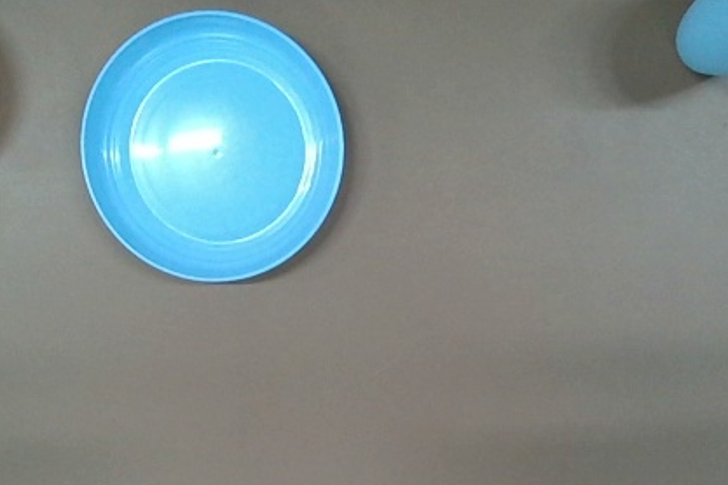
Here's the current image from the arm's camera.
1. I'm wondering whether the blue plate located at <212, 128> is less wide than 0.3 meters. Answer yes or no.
Yes
